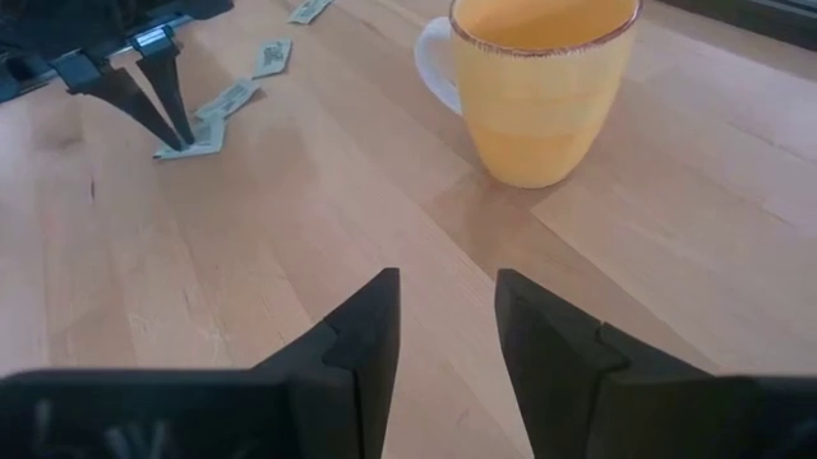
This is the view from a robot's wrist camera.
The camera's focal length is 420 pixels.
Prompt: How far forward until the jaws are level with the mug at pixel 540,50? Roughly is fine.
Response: It's 9 cm.

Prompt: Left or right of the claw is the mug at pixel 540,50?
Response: Going by the photo, right.

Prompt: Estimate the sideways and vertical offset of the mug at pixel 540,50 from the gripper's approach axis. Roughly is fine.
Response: Move the gripper 4 cm to the right and 7 cm up.

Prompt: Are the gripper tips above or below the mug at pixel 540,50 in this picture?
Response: In the picture, the gripper tips are below the mug at pixel 540,50.

